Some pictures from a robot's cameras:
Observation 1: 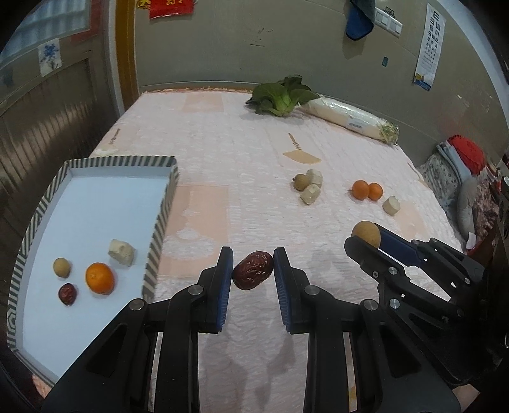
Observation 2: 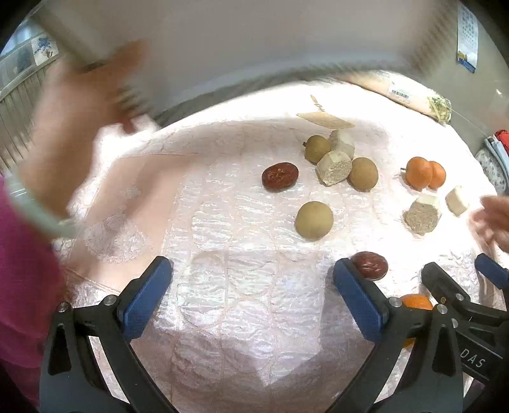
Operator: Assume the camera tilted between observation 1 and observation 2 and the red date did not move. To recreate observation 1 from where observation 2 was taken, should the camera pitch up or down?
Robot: up
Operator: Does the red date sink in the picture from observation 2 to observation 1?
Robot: yes
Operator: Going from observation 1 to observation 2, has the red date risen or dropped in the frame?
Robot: risen
